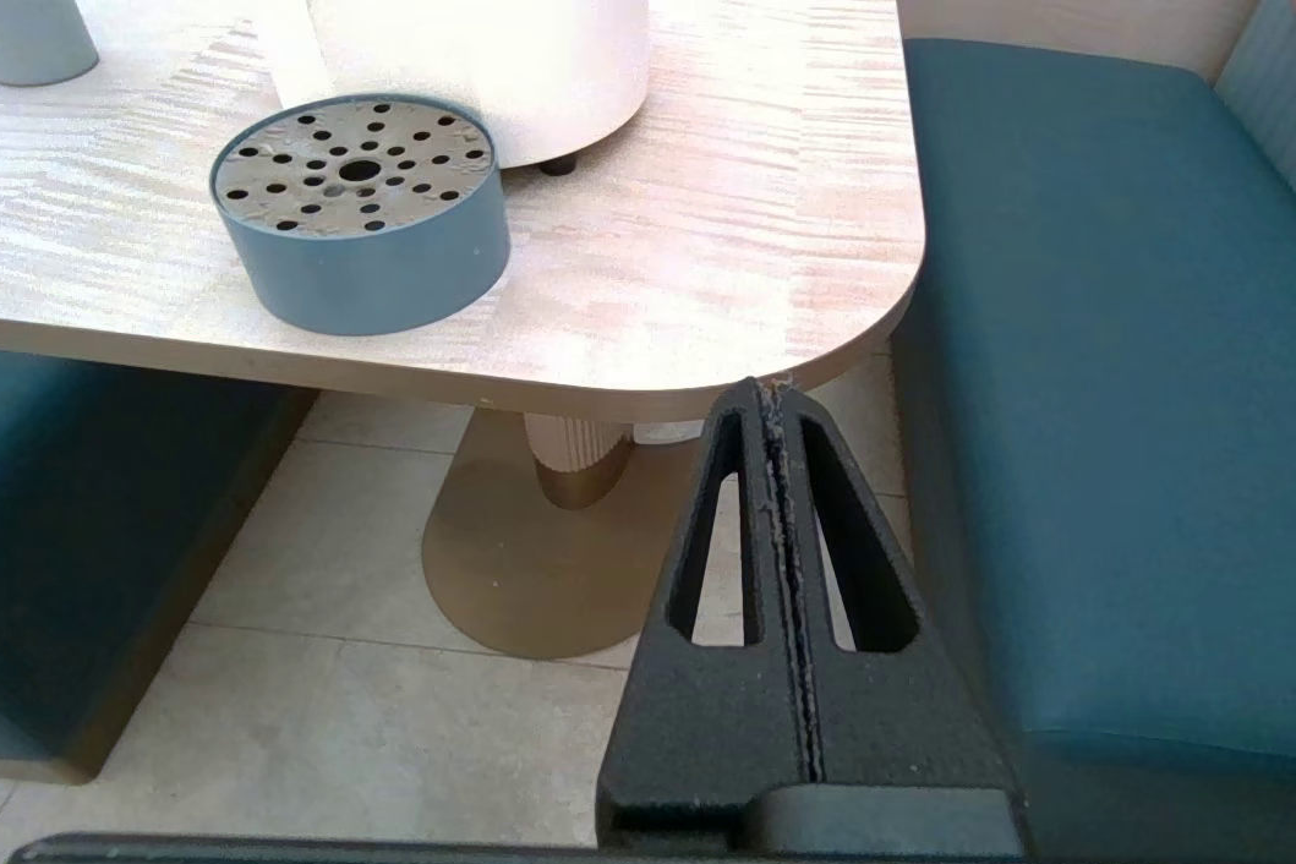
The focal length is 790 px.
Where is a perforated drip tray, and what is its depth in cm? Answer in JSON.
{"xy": [354, 167], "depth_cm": 34.5}
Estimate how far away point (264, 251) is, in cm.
30.6
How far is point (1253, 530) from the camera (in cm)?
59.8
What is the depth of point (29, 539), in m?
0.704
